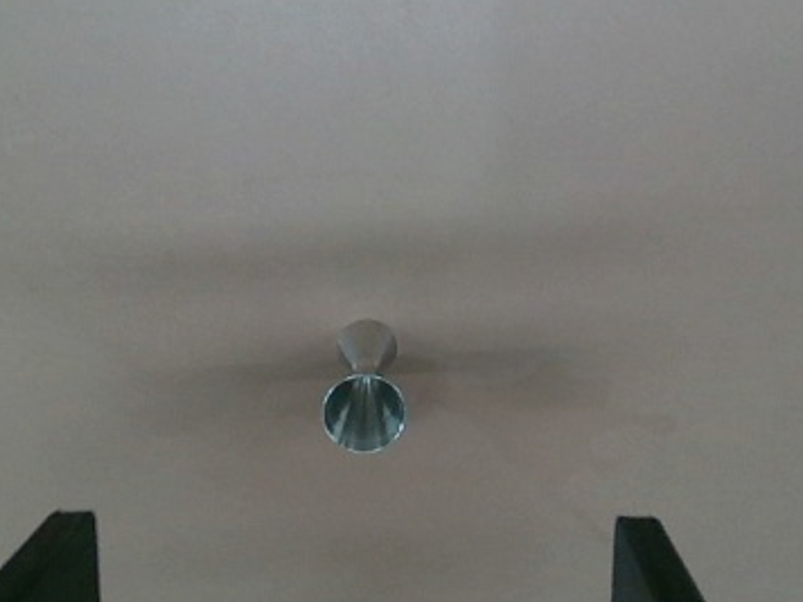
Q: Tell the distance of the fingers tips to the metal jigger @ (366, 418).
A: About 0.35 metres from the metal jigger @ (366, 418).
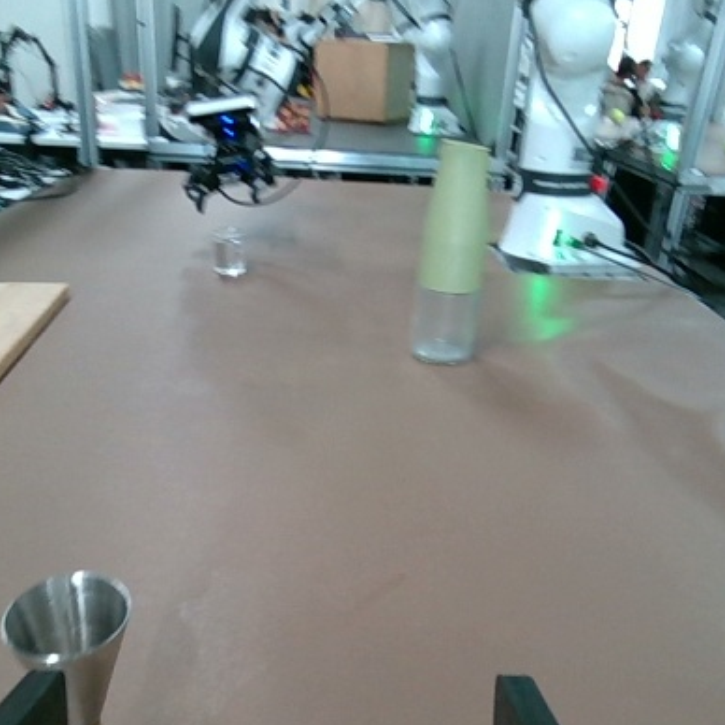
Q: Tell the distance of the fingers tips to the metal jigger.
A: About 0.17 metres from the metal jigger.
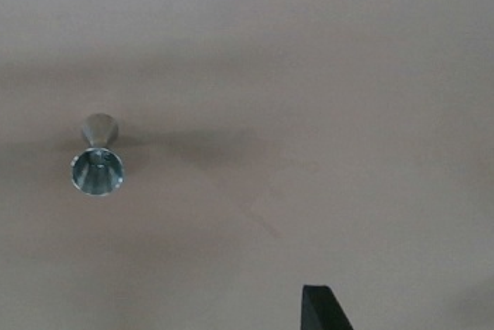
Q: Tell the distance of the fingers tips to the small silvery metal jigger.
A: About 0.35 metres from the small silvery metal jigger.
